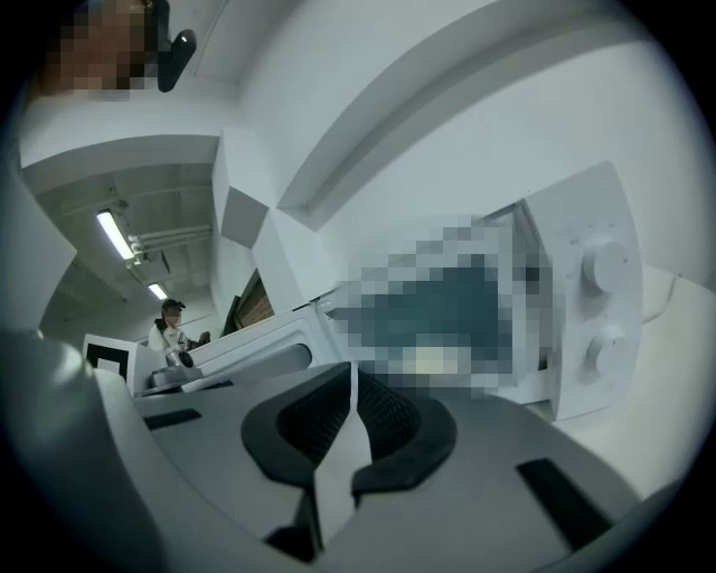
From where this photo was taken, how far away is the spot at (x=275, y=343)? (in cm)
Maybe 26 centimetres.
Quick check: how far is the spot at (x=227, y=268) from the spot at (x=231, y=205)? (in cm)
The distance is about 156 centimetres.
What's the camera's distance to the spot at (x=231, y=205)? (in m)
The spot at (x=231, y=205) sits about 0.66 metres away.
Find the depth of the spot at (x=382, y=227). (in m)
Estimated at 0.57 metres.
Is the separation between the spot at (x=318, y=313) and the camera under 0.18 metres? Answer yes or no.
No.
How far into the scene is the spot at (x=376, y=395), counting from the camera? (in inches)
It's 3 inches away.
